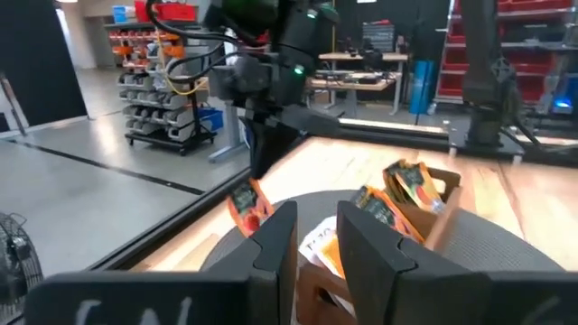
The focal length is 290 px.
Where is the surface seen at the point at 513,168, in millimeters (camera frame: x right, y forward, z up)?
(396, 516, -6)

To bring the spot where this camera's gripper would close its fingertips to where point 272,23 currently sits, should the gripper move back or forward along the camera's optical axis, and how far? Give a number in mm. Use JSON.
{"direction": "forward", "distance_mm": 194}

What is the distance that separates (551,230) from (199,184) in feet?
7.36

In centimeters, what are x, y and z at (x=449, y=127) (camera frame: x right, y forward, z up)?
(36.2, 66.7, 8.6)

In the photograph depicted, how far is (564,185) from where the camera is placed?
0.46 m

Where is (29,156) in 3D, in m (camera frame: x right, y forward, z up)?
(-2.704, 2.985, 0.087)

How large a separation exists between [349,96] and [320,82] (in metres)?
0.35

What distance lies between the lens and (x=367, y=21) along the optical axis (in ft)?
12.96

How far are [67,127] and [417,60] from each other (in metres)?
4.75

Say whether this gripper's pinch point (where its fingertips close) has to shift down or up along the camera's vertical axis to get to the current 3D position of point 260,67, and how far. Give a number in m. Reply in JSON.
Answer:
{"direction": "up", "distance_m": 0.119}

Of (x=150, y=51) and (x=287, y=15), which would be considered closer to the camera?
(x=287, y=15)

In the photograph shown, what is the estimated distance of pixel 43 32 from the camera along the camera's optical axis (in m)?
3.43

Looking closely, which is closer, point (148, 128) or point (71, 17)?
point (148, 128)

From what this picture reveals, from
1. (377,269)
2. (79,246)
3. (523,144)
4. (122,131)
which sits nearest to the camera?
(377,269)

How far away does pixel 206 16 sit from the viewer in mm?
284

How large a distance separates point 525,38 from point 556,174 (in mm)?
3648

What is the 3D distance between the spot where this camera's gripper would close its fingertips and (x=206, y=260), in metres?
0.25

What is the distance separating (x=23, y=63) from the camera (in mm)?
3342

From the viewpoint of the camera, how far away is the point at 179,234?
14.54 inches

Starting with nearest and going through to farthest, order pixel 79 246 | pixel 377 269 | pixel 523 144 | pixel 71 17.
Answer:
pixel 377 269
pixel 523 144
pixel 79 246
pixel 71 17

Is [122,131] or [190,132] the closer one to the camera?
[190,132]

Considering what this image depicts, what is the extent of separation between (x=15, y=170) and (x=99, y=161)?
709 millimetres

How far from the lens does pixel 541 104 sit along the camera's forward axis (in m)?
3.17

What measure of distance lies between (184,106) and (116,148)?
3.175ft

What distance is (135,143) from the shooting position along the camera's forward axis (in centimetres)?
326.2

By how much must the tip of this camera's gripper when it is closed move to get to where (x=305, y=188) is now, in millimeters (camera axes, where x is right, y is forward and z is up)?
(13, 364, -18)

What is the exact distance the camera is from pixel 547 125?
3.07 metres
